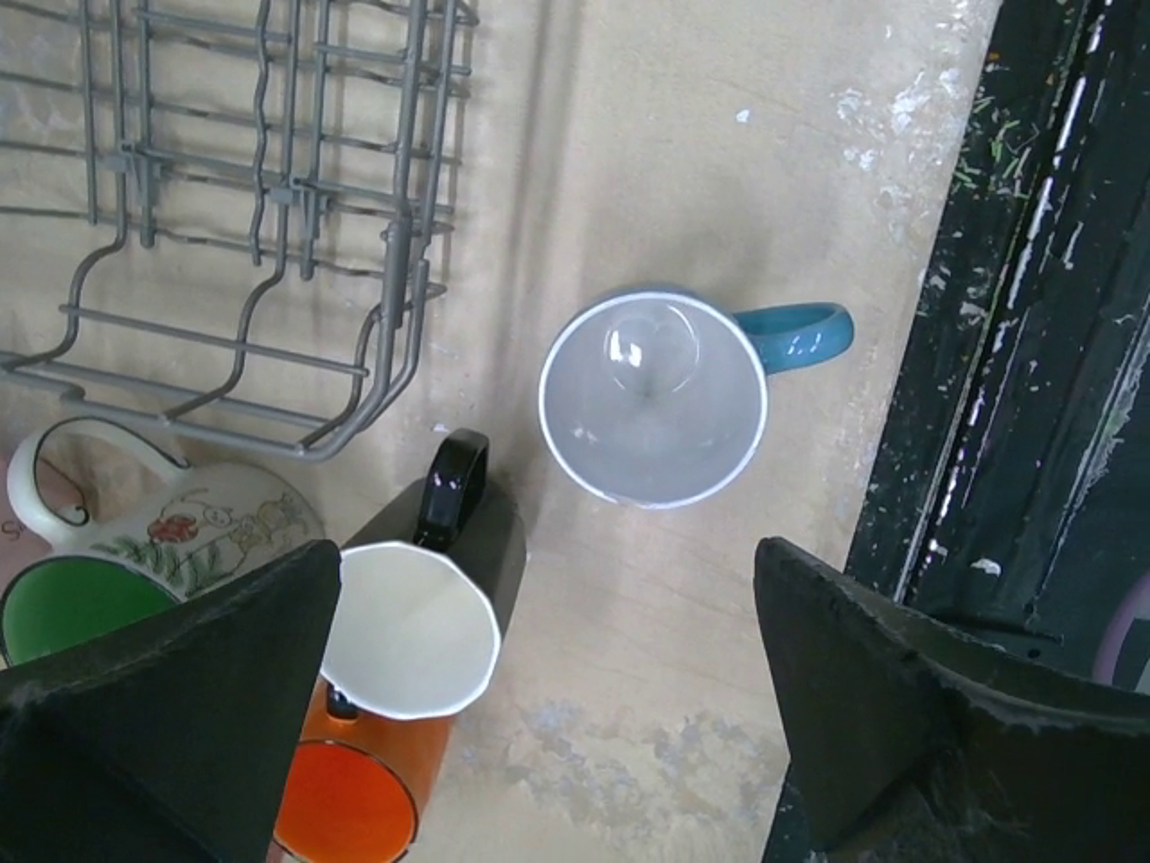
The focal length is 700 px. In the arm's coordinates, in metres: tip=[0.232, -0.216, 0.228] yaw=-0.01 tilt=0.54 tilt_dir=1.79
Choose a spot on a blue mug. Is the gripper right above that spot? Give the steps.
Blue mug: at (653, 382)
Going straight down, the gripper lands at: (619, 361)
Error right in the image: about 0.017 m
Error up in the image: about -0.010 m
Image right, in the arm's axes = (cos(yaw), sin(yaw)) = (cos(-0.01), sin(-0.01)) = (1.000, -0.010)
Image up, in the arm's axes = (-sin(yaw), cos(yaw)) = (0.010, 1.000)
Move = error right * image right + error up * image up = 0.017 * (1.000, -0.010) + (-0.010) * (0.010, 1.000) = (0.017, -0.010) m
Goal = tip + move = (0.232, -0.216) + (0.017, -0.010) = (0.249, -0.226) m
Distance to move = sqrt(0.017^2 + (-0.010)^2) = 0.01972 m
Lined up (within 0.02 m)? 0.01972 < 0.02, so yes
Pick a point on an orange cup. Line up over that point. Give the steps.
Orange cup: at (365, 768)
Going straight down, the gripper lands at: (619, 361)
Error right in the image: about -0.117 m
Error up in the image: about -0.192 m
Image right, in the arm's axes = (cos(yaw), sin(yaw)) = (cos(-0.01), sin(-0.01)) = (1.000, -0.010)
Image up, in the arm's axes = (-sin(yaw), cos(yaw)) = (0.010, 1.000)
Move = error right * image right + error up * image up = -0.117 * (1.000, -0.010) + (-0.192) * (0.010, 1.000) = (-0.119, -0.191) m
Goal = tip + move = (0.232, -0.216) + (-0.119, -0.191) = (0.113, -0.407) m
Distance to move = sqrt((-0.119)^2 + (-0.191)^2) = 0.225 m
Lined up already (within 0.02 m)? 0.225 >= 0.02, so no
